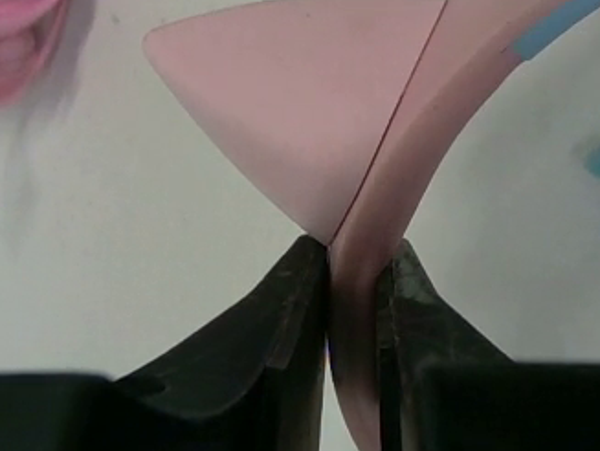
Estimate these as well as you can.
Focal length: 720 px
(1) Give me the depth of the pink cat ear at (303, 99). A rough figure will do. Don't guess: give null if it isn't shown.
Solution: 118 millimetres
